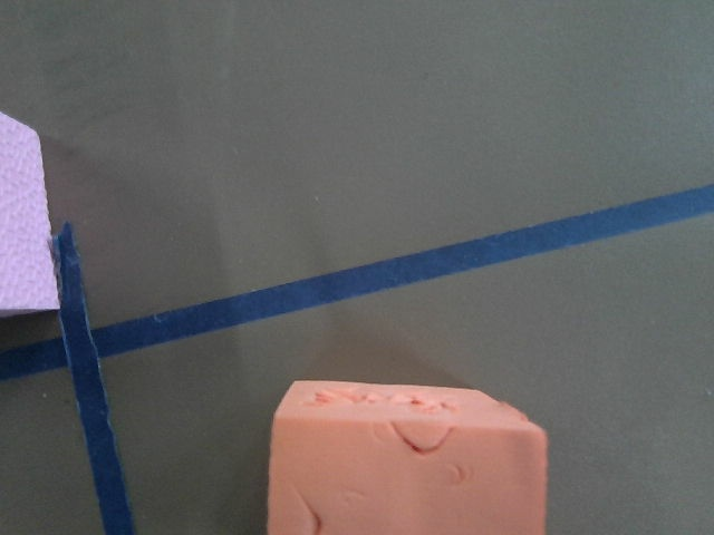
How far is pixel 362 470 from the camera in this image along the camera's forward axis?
0.113 metres

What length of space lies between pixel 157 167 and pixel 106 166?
1.7cm

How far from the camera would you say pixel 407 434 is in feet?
0.375

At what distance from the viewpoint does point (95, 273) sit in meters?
0.171

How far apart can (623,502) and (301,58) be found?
0.186 m

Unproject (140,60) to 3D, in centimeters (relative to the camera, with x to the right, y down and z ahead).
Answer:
(-7.4, -7.2, 17.7)

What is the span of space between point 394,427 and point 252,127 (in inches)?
4.46

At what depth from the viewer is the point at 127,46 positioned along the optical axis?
0.582 ft

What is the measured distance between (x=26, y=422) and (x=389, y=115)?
157 mm

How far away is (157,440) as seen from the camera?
16.8 cm

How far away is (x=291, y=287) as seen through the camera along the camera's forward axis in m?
0.174

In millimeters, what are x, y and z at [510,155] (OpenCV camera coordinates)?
(53, -40, 180)

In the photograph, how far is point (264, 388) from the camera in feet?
0.561

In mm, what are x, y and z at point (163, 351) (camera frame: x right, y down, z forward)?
(-64, 27, 170)

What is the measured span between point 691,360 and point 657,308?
21 mm

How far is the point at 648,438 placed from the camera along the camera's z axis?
17.6cm

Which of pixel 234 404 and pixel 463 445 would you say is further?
pixel 234 404

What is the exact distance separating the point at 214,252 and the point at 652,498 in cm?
16.9

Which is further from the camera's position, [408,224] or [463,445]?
[408,224]

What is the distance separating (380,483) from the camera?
0.113 metres
